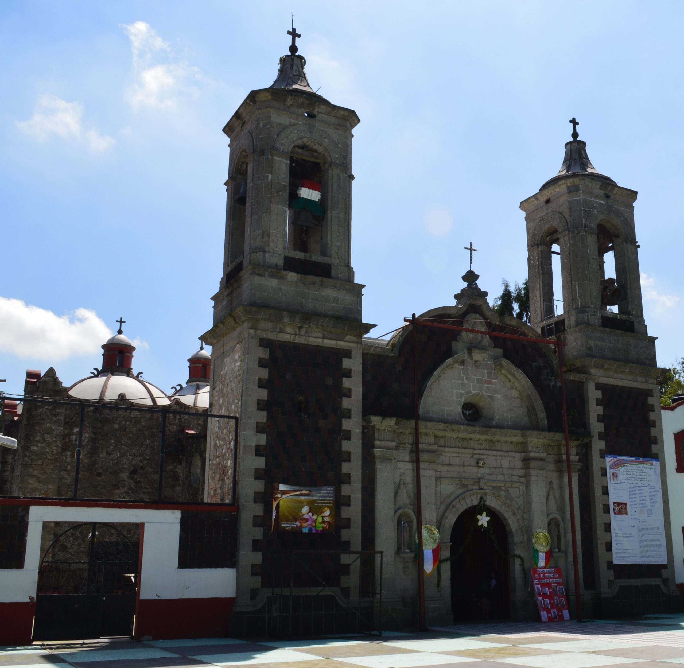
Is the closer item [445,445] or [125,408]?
[125,408]

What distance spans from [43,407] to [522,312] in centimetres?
2301

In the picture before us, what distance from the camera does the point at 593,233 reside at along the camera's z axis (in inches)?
875

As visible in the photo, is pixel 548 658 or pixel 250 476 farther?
pixel 250 476

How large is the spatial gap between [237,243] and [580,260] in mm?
9647

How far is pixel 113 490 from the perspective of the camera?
28906mm

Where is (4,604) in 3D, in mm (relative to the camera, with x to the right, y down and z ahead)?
(-5952, 4765, 13695)

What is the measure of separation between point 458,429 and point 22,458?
17.7 metres

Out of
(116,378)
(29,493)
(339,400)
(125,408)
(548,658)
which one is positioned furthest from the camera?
(116,378)

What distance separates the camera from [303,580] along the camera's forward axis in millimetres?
15922

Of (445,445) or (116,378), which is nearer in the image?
(445,445)

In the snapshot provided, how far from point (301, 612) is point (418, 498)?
3596mm

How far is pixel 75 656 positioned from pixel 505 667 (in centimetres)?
678

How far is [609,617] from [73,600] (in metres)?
12.7

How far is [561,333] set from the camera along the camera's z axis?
21984mm

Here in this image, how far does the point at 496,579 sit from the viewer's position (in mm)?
18984

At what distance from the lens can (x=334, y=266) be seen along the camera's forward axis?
1833 centimetres

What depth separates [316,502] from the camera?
53.6 feet

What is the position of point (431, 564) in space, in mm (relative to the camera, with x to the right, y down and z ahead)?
(2012, 5199, 17484)

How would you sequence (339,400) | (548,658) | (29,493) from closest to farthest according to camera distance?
(548,658)
(339,400)
(29,493)

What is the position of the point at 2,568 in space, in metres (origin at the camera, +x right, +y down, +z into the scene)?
(-6.05, 4.17, 13.83)

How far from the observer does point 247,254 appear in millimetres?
17719

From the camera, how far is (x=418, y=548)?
17.2 m
